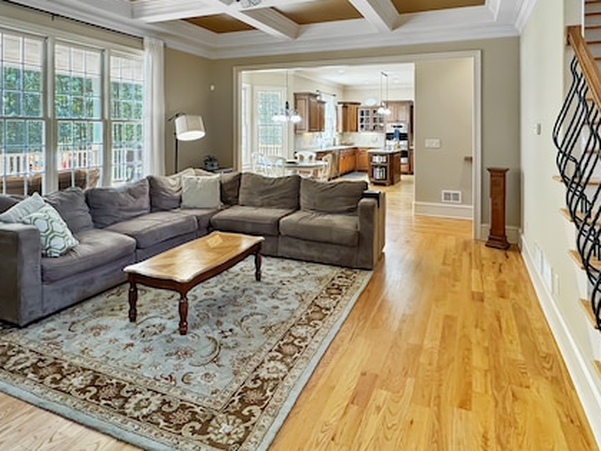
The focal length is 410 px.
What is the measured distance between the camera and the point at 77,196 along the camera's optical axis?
4.06m

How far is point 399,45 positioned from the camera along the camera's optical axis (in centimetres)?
556

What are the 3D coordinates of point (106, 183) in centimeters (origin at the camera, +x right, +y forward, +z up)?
(-249, 523, 56)

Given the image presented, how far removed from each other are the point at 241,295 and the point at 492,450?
2.18 meters

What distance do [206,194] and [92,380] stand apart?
9.92 ft

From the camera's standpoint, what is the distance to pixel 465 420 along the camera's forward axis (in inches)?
83.7

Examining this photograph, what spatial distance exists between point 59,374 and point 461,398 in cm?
225

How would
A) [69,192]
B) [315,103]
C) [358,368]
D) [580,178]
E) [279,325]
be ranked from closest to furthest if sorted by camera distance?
[580,178] < [358,368] < [279,325] < [69,192] < [315,103]

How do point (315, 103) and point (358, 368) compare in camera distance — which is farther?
point (315, 103)

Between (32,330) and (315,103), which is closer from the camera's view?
(32,330)

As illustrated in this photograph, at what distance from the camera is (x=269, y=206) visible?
16.8 feet

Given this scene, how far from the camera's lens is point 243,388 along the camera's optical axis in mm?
2356

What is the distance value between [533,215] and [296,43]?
405 cm

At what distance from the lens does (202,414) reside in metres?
2.15

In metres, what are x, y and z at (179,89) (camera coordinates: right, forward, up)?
(-1.86, 6.09, 2.10)

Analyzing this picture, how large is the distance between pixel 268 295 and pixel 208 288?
1.87 ft

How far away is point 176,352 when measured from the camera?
2.70m

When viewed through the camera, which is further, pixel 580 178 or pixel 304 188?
pixel 304 188

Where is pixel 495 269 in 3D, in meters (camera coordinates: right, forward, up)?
(2.04, 4.36, -0.44)

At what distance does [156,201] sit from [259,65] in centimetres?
294

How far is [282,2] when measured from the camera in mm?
4091

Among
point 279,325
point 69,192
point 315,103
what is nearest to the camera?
point 279,325

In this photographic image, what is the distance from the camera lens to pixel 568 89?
8.57ft
